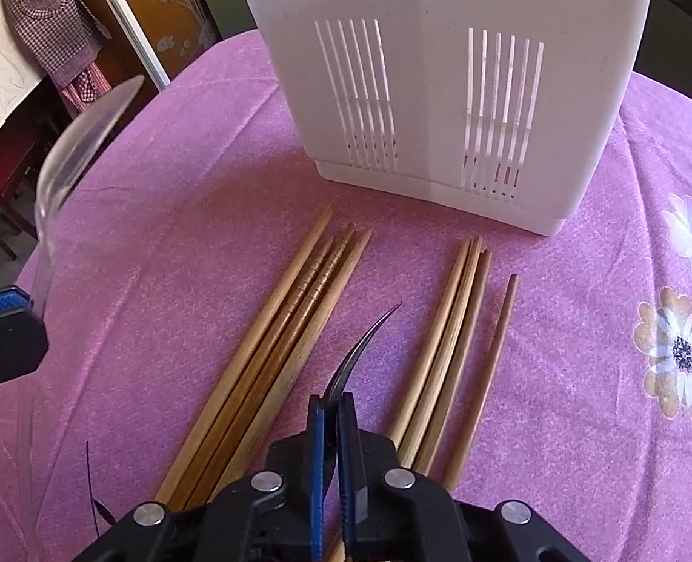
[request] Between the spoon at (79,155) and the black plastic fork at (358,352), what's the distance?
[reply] 4.6 inches
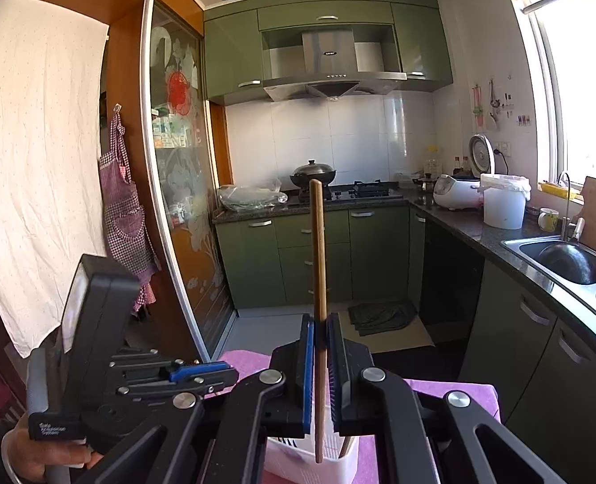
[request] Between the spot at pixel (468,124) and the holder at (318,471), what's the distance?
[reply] 80.3 inches
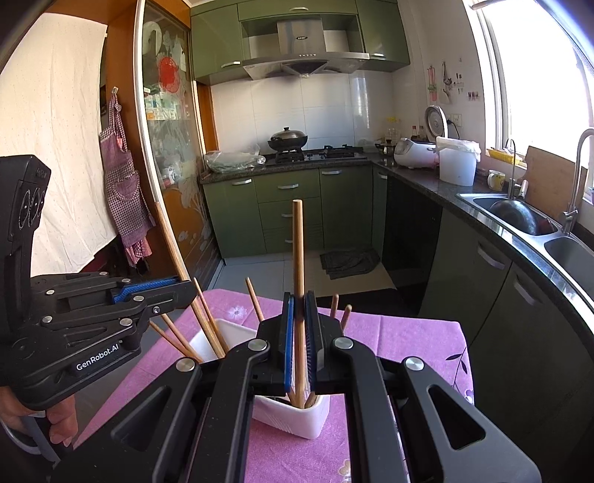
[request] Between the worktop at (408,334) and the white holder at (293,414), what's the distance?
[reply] 11.5 inches
